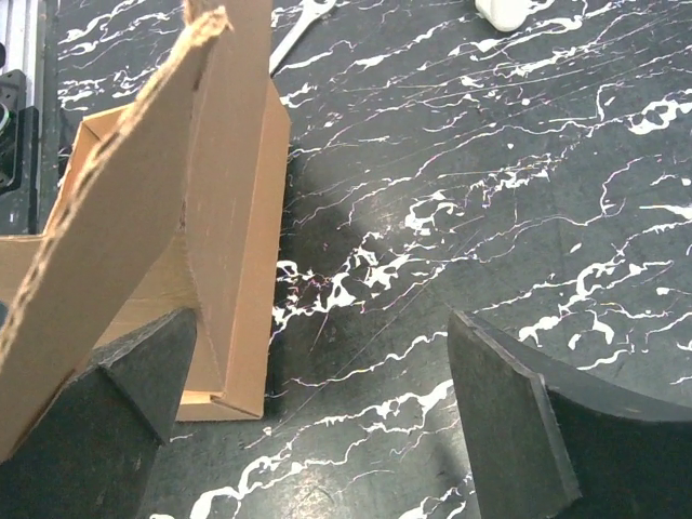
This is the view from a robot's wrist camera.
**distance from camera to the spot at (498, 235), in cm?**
about 35.1 centimetres

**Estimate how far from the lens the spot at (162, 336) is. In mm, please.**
about 121 millimetres

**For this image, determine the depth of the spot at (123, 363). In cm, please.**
about 9.9 centimetres

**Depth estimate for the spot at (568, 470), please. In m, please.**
about 0.071 metres

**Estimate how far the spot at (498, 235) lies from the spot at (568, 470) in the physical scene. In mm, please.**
about 295 millimetres

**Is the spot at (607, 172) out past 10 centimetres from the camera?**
yes

